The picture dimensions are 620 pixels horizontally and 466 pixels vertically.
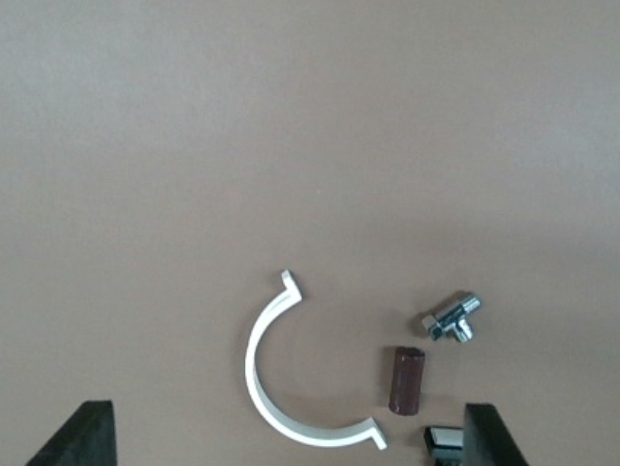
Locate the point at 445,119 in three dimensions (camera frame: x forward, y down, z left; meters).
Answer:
(0.562, -0.110, -0.131)

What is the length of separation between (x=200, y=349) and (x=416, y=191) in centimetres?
26.3

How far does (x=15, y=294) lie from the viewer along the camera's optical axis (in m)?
0.577

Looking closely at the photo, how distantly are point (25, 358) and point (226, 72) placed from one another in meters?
0.341

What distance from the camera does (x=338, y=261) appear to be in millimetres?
580

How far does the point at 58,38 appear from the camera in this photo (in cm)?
54.1

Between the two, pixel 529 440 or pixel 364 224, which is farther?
pixel 529 440

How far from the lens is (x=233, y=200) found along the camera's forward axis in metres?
0.568

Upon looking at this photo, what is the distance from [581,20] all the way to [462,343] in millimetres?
336

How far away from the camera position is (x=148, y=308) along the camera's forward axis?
0.582 meters

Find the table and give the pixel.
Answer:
[284, 451]

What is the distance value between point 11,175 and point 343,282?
331 mm

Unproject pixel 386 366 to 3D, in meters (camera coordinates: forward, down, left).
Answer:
(0.597, 0.134, -0.077)

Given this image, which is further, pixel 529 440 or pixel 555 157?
pixel 529 440

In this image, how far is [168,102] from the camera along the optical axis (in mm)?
553

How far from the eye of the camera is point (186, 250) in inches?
22.60

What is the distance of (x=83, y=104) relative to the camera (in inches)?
21.69
